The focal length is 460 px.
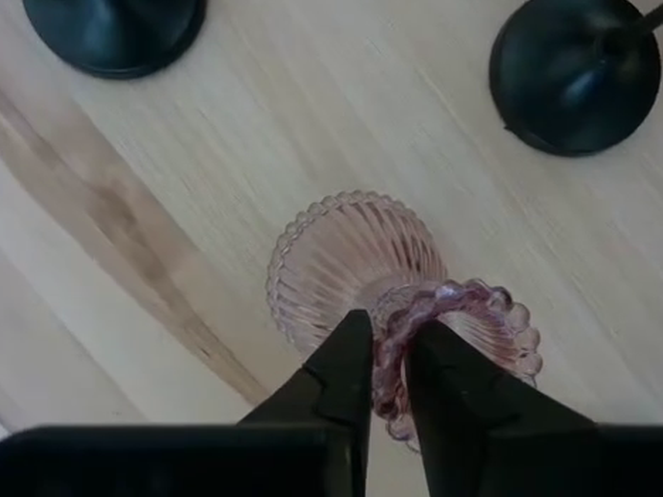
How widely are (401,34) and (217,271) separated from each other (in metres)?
0.155

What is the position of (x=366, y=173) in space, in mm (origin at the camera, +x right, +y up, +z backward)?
(18, 38, -234)

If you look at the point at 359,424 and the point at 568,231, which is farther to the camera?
the point at 568,231

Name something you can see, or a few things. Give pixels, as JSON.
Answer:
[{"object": "pink holder", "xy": [377, 281]}]

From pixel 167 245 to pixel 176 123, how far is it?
64mm

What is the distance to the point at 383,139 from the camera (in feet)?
0.767

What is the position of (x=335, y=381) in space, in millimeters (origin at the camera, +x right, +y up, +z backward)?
(1, -20, -70)

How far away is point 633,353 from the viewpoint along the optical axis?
0.741 ft

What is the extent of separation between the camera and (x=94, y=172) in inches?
9.81

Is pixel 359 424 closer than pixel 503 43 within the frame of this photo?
Yes

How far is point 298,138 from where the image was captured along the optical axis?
23.6cm

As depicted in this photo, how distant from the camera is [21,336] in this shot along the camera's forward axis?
0.842ft

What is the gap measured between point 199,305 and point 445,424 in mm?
196

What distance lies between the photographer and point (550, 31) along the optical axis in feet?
0.688

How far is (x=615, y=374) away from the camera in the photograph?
0.743 ft

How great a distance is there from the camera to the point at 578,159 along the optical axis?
0.737 ft

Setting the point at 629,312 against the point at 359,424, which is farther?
the point at 629,312

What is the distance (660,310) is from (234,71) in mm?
250
